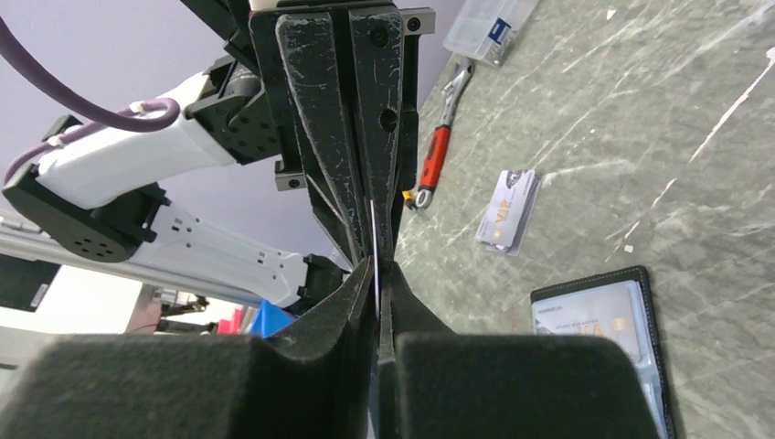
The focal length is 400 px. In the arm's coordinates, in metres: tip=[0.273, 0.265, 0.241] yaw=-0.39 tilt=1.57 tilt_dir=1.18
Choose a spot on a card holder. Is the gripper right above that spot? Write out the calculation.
Card holder: at (579, 294)
Going straight down, the gripper lands at: (699, 378)
Gap right in the image ~ -0.052 m
Gap up in the image ~ 0.079 m
Image right, in the arm's axes = (cos(yaw), sin(yaw)) = (cos(-0.39), sin(-0.39)) = (0.925, -0.380)
Image up, in the arm's axes = (-sin(yaw), cos(yaw)) = (0.380, 0.925)
Move = gap right * image right + gap up * image up = -0.052 * (0.925, -0.380) + 0.079 * (0.380, 0.925) = (-0.018, 0.093) m
Target = tip + move = (0.273, 0.265) + (-0.018, 0.093) = (0.255, 0.358) m
Distance to move = sqrt((-0.018)**2 + 0.093**2) = 0.095 m
Lined up (within 0.02 m)? 0.095 >= 0.02, so no
